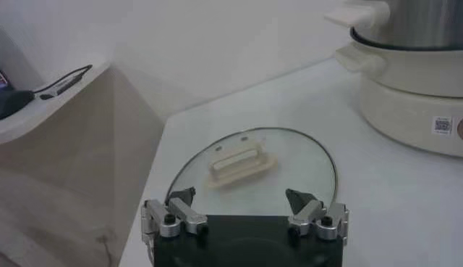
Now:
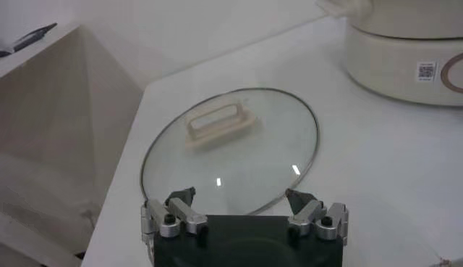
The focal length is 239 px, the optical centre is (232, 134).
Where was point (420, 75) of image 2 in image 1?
[437, 127]
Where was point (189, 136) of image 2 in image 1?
[211, 176]
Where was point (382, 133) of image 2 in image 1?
[400, 182]
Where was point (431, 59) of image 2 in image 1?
[447, 114]
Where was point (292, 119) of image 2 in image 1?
[310, 162]
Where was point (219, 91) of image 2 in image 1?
[238, 128]
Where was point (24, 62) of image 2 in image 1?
[64, 103]
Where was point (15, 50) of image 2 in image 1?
[58, 93]
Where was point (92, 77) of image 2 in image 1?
[118, 109]
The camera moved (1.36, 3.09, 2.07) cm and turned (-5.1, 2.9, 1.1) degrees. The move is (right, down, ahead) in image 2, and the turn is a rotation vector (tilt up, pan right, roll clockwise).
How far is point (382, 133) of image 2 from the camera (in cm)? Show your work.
Same point in image 1: (400, 182)
Lens distortion: small
Without the rotation = (400, 182) rotated by (5.1, -2.9, -1.1) degrees = (381, 156)
Disparity in y = 156 - 133 = 23 px
Pixels from centre = 156 - 134 = 22 px
Depth = (focal length × move down - pixels from centre × move ahead) / disparity = (239 × 3.09 - 22 × 2.07) / 23 = (738.51 - 45.54) / 23 = 692.97 / 23 = 30.1 cm
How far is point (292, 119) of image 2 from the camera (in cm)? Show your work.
Same point in image 1: (310, 162)
Lens distortion: small
Without the rotation = (310, 162) rotated by (5.1, -2.9, -1.1) degrees = (297, 139)
Disparity in y = 139 - 119 = 20 px
Pixels from centre = 139 - 134 = 5 px
Depth = (focal length × move down - pixels from centre × move ahead) / disparity = (239 × 3.09 - 5 × 2.07) / 20 = (738.51 - 10.35) / 20 = 728.16 / 20 = 36.4 cm
